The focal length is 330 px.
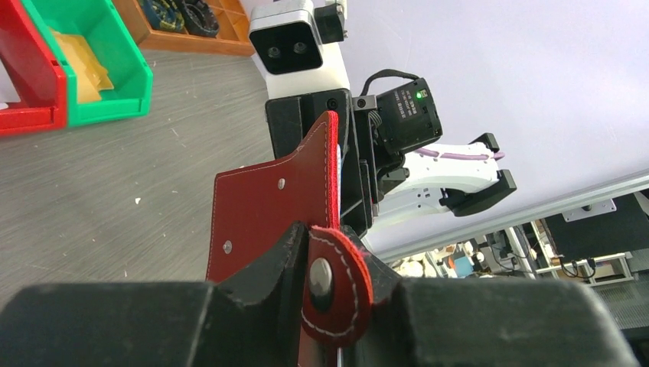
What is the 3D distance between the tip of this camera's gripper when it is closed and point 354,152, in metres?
0.084

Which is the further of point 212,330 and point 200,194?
point 200,194

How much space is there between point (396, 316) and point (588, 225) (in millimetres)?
1108

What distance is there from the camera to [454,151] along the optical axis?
1.479ft

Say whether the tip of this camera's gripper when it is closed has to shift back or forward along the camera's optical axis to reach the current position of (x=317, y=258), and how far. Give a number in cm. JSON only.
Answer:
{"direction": "back", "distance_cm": 4.4}

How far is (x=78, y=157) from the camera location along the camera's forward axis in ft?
1.403

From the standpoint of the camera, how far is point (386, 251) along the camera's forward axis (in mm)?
1005

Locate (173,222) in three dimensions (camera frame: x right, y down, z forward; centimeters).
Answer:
(-23.3, 5.7, 50.8)

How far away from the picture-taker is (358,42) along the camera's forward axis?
80.2cm

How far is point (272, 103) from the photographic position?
0.706 ft

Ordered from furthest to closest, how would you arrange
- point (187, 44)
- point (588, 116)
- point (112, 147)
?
point (588, 116) > point (187, 44) > point (112, 147)

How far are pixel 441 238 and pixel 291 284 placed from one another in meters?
0.914

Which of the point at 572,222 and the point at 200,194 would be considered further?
the point at 572,222

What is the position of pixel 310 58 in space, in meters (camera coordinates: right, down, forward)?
(-0.009, -0.086, 0.222)

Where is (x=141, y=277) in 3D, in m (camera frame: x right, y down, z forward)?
(-0.244, 0.123, 0.439)

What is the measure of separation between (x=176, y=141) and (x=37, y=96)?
0.672ft

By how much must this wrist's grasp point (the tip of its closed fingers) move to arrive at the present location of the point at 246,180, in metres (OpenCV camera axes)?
(-0.044, -0.021, 0.046)

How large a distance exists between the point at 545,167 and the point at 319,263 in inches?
33.73

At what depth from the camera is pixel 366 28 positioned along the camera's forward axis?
784mm

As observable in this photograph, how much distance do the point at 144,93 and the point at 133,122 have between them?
0.196ft

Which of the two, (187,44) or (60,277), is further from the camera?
(187,44)

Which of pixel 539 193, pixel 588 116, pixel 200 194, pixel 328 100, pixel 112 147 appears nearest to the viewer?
pixel 328 100

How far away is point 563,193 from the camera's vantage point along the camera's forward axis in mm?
786

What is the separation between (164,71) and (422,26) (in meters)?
0.557

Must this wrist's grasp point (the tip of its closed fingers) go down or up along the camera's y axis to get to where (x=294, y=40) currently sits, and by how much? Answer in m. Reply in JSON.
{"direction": "up", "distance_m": 0.110}

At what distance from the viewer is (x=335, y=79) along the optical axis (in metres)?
0.233

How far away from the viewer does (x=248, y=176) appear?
19.5 centimetres
